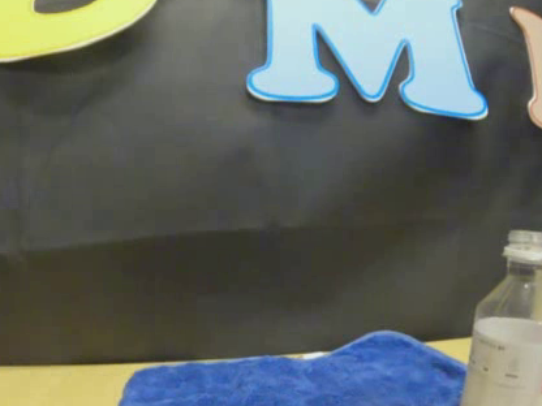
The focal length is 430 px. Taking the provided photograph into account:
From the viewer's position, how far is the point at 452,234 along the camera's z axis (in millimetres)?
617

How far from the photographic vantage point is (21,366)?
0.48 m

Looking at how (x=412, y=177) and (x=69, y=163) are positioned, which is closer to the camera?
(x=69, y=163)

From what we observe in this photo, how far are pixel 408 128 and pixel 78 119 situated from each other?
0.47 metres

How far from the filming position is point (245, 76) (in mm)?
566

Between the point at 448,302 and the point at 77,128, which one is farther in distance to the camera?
the point at 448,302

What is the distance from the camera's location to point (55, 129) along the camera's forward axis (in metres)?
0.50

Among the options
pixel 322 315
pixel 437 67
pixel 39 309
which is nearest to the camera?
pixel 39 309

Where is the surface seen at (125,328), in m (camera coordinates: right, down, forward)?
(-0.198, 0.185, 0.514)

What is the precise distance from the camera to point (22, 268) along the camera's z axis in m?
0.48

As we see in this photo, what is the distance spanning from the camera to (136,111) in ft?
1.74

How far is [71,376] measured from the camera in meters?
0.46

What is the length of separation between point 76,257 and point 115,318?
108 millimetres

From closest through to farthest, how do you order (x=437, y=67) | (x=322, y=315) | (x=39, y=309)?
(x=39, y=309) → (x=322, y=315) → (x=437, y=67)

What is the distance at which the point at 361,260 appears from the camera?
1.916 feet

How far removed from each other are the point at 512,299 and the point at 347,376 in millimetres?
228

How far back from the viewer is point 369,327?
1.928 ft

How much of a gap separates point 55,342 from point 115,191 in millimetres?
252

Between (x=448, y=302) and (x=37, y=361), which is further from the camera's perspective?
(x=448, y=302)

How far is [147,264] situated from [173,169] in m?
0.14

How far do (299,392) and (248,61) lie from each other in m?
0.49

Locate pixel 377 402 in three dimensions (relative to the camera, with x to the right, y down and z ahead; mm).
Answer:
(103, 206, 337)

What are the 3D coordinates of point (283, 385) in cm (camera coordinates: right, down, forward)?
(1.3, 20.0, 36.8)
